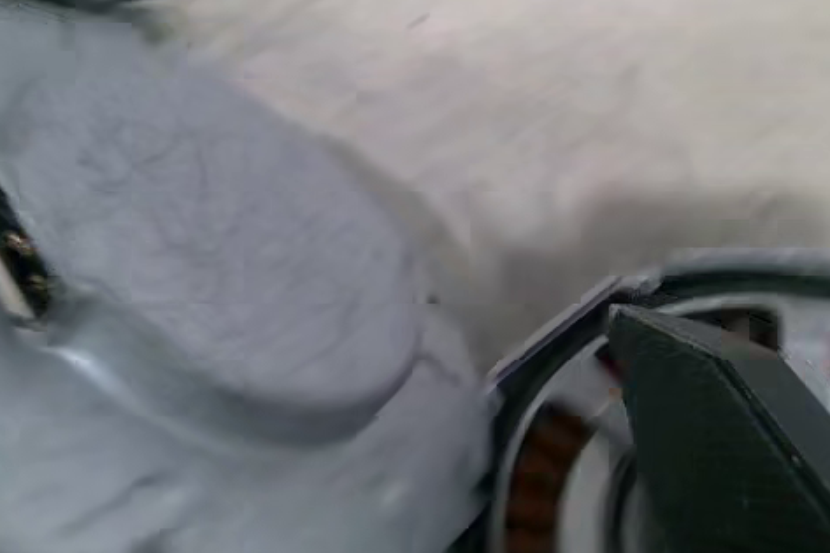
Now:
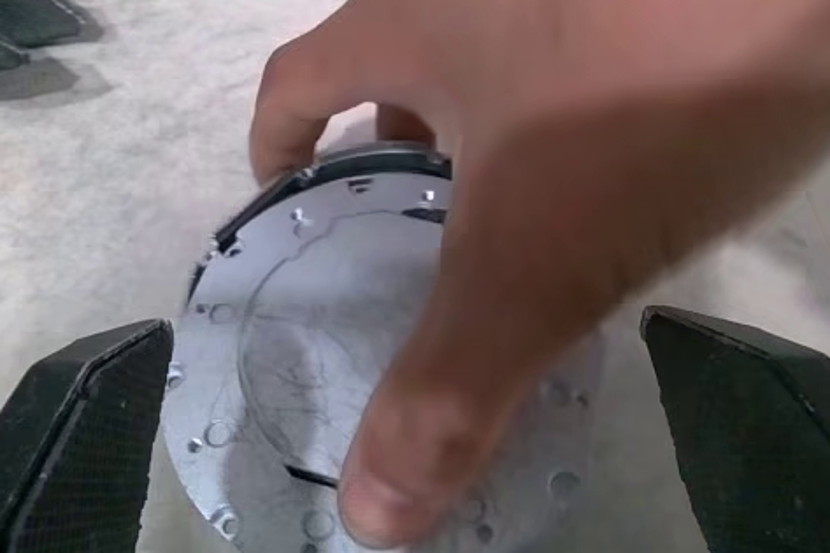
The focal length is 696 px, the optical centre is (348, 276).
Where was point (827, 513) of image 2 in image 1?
on the gripper
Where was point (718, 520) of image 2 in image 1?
on the gripper
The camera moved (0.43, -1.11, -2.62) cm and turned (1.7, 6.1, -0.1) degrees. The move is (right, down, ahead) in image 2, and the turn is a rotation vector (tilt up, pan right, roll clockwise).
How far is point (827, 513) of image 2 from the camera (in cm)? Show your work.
In image 1: it moves with the camera, so can't triangulate
Estimated depth ≈ 6.4 cm
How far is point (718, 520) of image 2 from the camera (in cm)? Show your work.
In image 1: it moves with the camera, so can't triangulate
Estimated depth ≈ 8.2 cm
